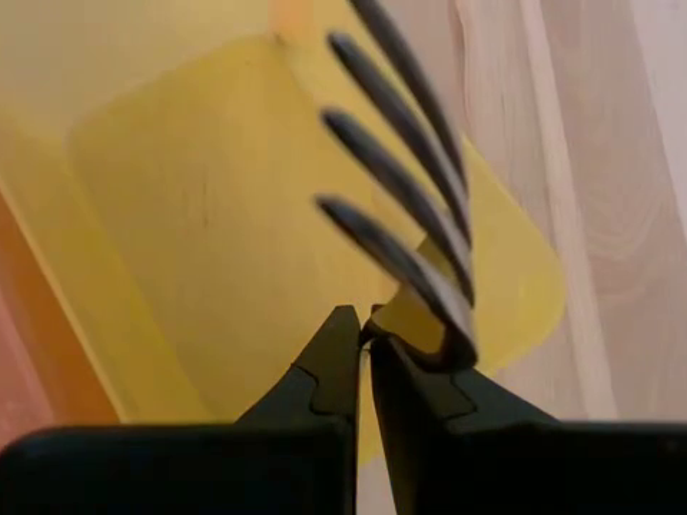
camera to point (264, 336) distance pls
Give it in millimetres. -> ~190 mm
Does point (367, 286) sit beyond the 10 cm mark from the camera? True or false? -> True
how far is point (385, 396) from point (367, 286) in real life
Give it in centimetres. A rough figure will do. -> ~12 cm
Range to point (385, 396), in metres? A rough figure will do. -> ~0.08 m
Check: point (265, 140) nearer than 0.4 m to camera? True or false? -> True
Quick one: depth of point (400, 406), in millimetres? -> ~74 mm
